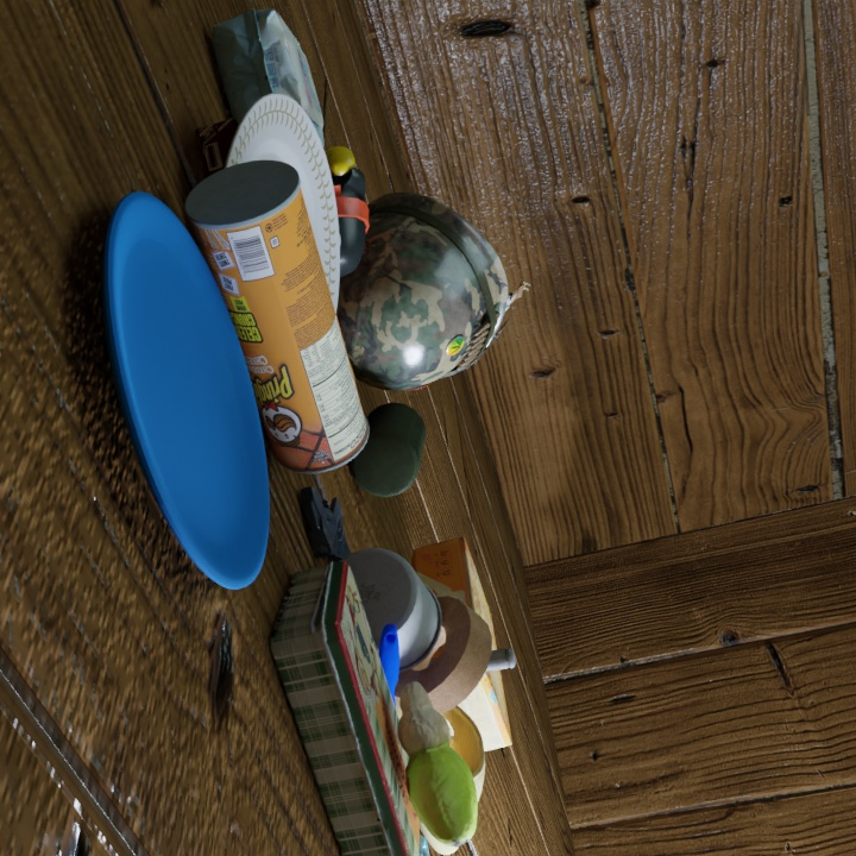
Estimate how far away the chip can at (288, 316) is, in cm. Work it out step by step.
Opposite edges: (235, 164), (326, 472)
Real size across the view ≈ 22.1 cm
Size in the image = √((326 − 235)² + (472 − 164)²) = 321 px
Focal length ≈ 1090 px
Depth = focal length × real size ÷ size in the image = 1090 × 22.1 ÷ 321 = 75.0 cm
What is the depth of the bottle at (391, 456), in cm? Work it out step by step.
Opposite edges: (408, 405), (372, 495)
Real size across the view ≈ 10.6 cm
Size in the image = √((408 − 372)² + (495 − 405)²) = 97 px
Depth = focal length × real size ÷ size in the image = 1090 × 10.6 ÷ 97 = 119.1 cm
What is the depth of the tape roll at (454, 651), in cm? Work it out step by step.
Opposite edges: (451, 596), (403, 694)
Real size across the view ≈ 8.8 cm
Size in the image = √((451 − 403)² + (694 − 596)²) = 109 px
Depth = focal length × real size ÷ size in the image = 1090 × 8.8 ÷ 109 = 88.0 cm
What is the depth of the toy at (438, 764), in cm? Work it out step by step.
Opposite edges: (415, 680), (455, 847)
Real size across the view ≈ 12.1 cm
Size in the image = √((455 − 415)² + (847 − 680)²) = 172 px
Depth = focal length × real size ÷ size in the image = 1090 × 12.1 ÷ 172 = 76.7 cm
